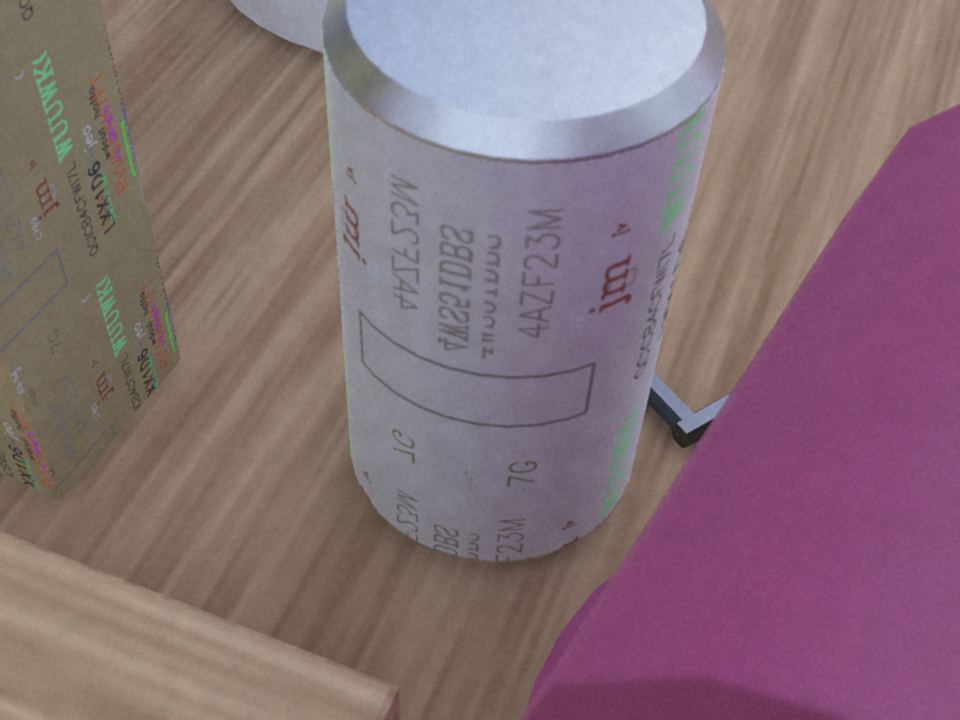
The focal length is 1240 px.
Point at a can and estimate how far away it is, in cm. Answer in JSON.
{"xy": [509, 250], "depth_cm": 19.6}
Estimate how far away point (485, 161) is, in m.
0.183
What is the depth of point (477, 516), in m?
0.255
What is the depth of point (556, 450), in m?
0.240
